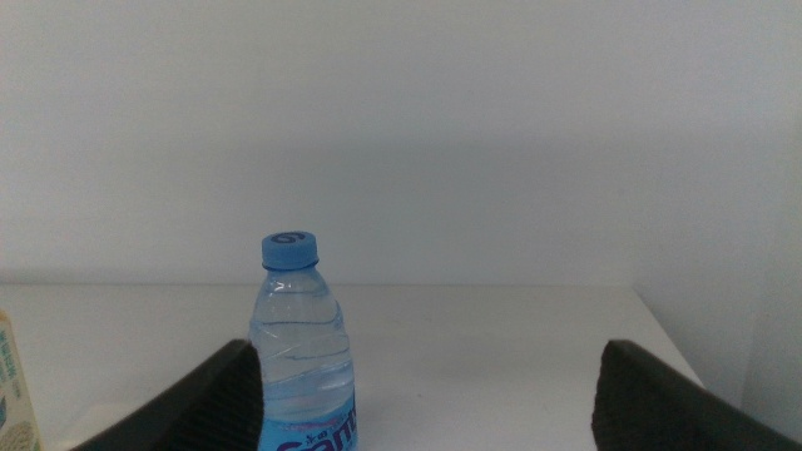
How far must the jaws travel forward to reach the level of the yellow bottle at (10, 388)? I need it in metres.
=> 0.182m
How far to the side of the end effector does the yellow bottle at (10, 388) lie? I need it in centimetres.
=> left 24.0cm
